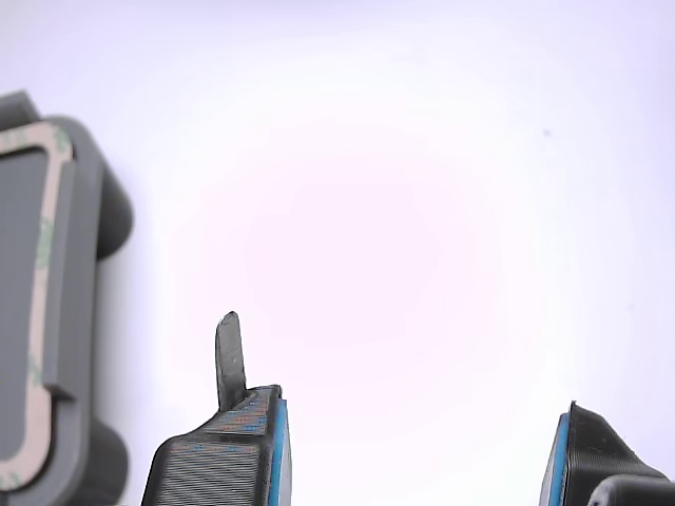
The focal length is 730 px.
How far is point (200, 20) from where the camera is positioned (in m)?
0.380

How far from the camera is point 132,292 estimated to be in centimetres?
31.2

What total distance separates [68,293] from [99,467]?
0.068m

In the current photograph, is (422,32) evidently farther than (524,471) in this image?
Yes

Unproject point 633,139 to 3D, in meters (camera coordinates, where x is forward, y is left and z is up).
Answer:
(0.326, -0.139, 0.064)

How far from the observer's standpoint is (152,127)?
350 millimetres

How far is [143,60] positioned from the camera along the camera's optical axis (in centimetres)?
37.1

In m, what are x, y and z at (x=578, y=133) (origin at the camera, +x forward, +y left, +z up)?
(0.329, -0.110, 0.066)

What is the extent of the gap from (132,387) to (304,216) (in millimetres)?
106

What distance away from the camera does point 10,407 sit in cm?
24.0

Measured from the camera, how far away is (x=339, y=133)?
1.111 feet

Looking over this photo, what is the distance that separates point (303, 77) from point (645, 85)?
17.9 cm

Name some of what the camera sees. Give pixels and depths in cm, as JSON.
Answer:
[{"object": "light gray box", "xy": [91, 211], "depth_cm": 27.2}]

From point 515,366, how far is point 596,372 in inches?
1.38

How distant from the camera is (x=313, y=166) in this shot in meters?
0.332

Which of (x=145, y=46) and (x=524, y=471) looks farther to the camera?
(x=145, y=46)

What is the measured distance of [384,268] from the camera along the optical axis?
0.307 meters
